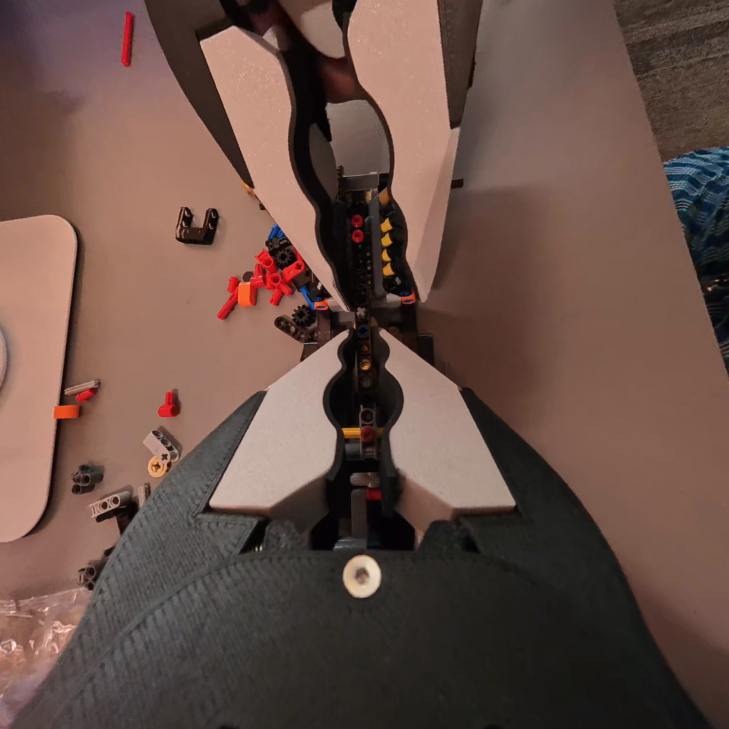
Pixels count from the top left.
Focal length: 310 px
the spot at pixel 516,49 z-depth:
7.5 in
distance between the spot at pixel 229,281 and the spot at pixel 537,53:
9.3 in
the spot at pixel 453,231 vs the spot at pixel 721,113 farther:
the spot at pixel 721,113
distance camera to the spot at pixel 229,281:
7.7 in
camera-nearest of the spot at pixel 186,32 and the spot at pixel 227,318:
the spot at pixel 186,32
